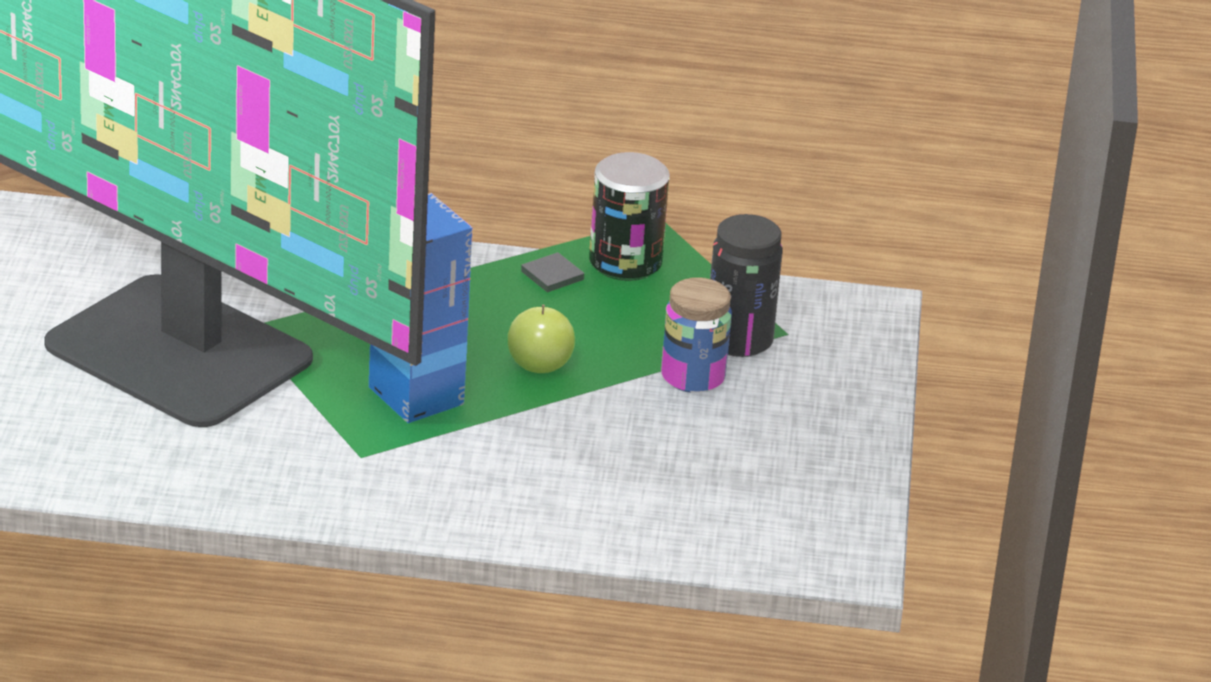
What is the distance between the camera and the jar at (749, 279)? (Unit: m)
3.51
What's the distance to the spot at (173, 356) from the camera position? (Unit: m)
3.49
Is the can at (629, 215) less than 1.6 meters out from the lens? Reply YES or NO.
NO.
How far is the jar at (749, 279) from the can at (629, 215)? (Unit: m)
0.17
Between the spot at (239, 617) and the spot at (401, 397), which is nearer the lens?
spot at (401, 397)
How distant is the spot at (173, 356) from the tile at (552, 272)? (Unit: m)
0.40
